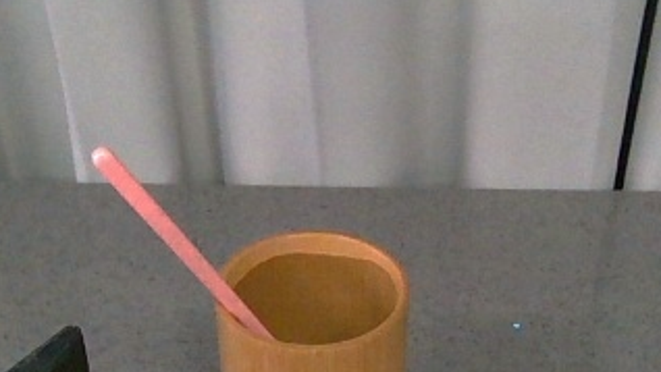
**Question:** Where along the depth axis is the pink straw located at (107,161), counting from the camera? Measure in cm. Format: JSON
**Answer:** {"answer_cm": 27.8}

